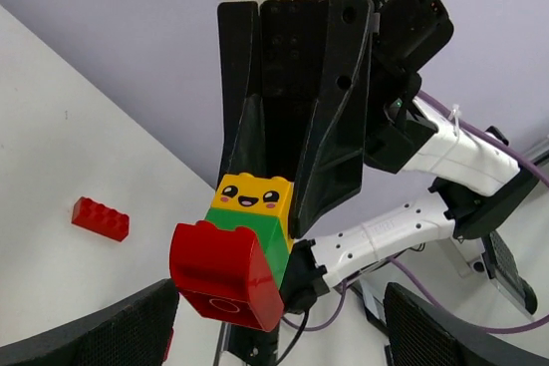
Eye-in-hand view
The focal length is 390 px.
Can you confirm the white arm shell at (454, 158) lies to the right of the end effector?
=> yes
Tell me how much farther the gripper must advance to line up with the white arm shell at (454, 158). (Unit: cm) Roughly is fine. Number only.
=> 25
